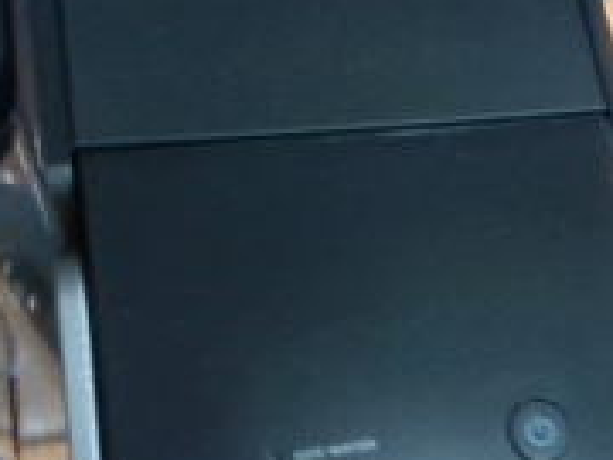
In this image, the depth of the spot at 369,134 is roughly 21.0 centimeters.
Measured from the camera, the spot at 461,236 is 20.3 centimeters away.
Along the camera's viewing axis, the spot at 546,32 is 22.4 centimeters out.
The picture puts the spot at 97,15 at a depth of 21.3 centimeters.
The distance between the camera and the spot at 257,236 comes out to 19.9 centimeters.
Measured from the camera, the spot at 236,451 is 18.3 centimeters away.
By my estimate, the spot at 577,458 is 18.9 centimeters from the camera.
